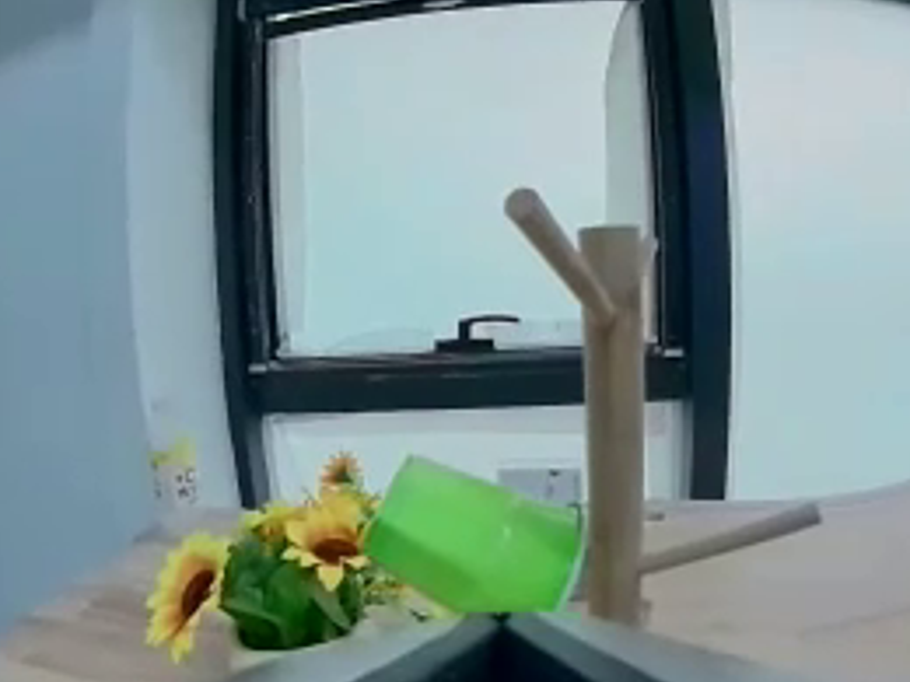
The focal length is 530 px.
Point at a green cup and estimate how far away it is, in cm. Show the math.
Location: (463, 540)
Opposite edges: (380, 514), (572, 581)
Size in pixels = sqrt((572 - 380)^2 + (581 - 514)^2) = 203 px
Actual size: about 7.5 cm
Distance from the camera = focal length * actual size / size in pixels = 530 * 7.5 / 203 = 19.6 cm
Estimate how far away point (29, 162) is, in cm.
70.9
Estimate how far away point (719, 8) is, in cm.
89.2
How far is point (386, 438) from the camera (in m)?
1.059
